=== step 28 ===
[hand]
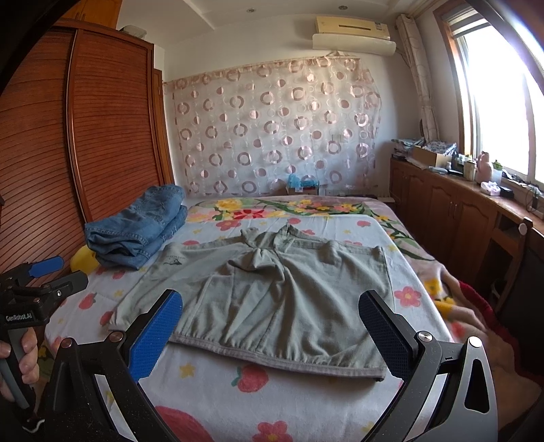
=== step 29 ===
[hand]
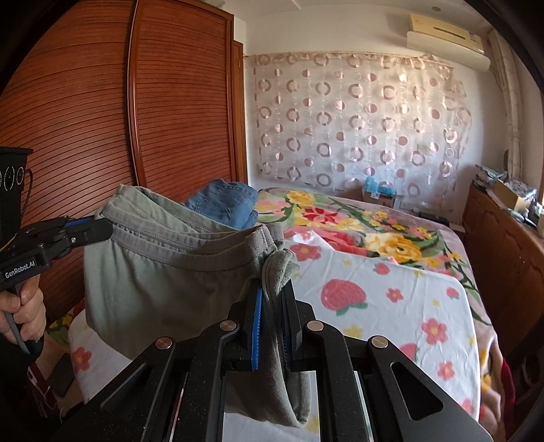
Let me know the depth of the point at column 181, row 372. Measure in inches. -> 2.4 inches
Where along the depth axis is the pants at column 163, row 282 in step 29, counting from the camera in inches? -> 6.5 inches
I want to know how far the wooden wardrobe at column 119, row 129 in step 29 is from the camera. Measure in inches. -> 24.0 inches
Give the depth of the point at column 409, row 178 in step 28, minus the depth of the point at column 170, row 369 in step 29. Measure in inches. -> 61.2 inches
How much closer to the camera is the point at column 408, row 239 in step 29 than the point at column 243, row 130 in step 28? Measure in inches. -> 38.4 inches
